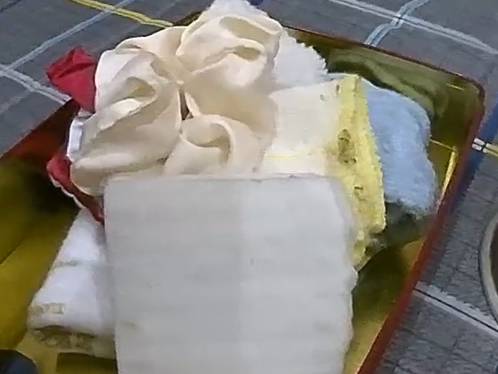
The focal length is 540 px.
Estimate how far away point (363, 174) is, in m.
0.183
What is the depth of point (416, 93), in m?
0.275
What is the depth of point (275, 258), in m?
0.156
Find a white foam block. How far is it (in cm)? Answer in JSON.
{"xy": [233, 273], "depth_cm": 15.5}
